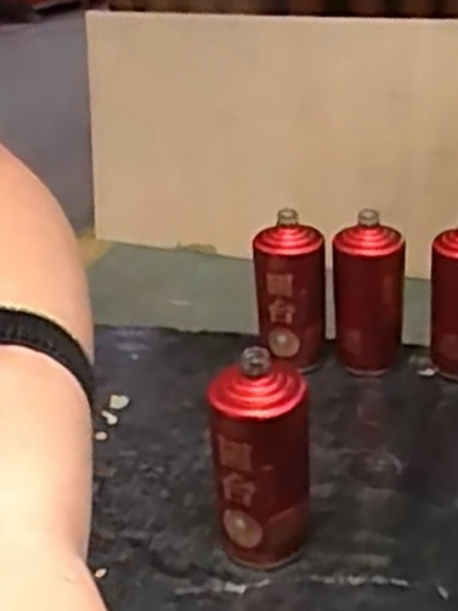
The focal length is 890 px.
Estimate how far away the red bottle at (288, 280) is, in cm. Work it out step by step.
Edges: (288, 207), (295, 366)
True size ≈ 18.1 cm
Size in pixels = √((295 − 288)² + (366 − 207)²) = 159 px
Distance = focal length × true size / size in pixels = 890 × 18.1 / 159 = 101.3 cm
